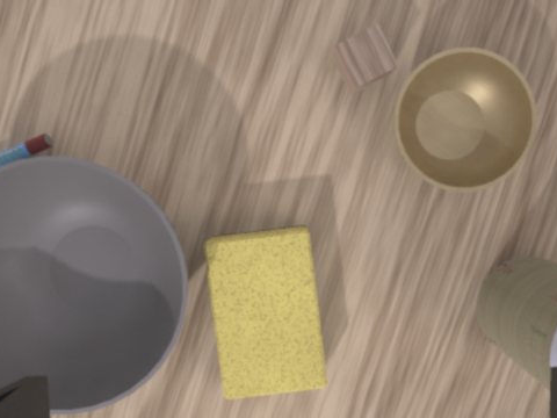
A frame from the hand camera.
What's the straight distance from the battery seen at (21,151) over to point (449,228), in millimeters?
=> 310 mm
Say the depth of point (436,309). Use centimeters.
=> 36.3 cm
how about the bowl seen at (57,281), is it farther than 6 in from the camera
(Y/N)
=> Y
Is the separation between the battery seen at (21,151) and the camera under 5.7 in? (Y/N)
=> N
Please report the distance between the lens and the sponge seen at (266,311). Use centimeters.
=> 33.5 cm
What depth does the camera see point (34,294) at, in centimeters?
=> 36.1 cm
